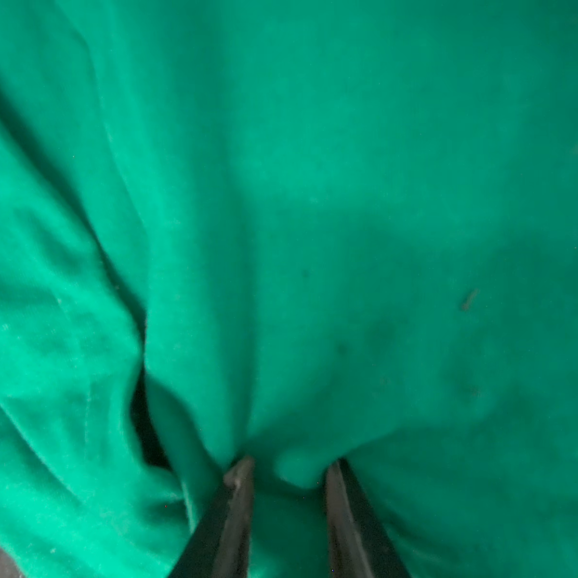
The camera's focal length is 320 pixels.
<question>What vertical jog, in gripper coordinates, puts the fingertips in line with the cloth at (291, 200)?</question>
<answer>up: 7.2 centimetres</answer>
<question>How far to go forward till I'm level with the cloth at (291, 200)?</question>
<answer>1.5 centimetres</answer>
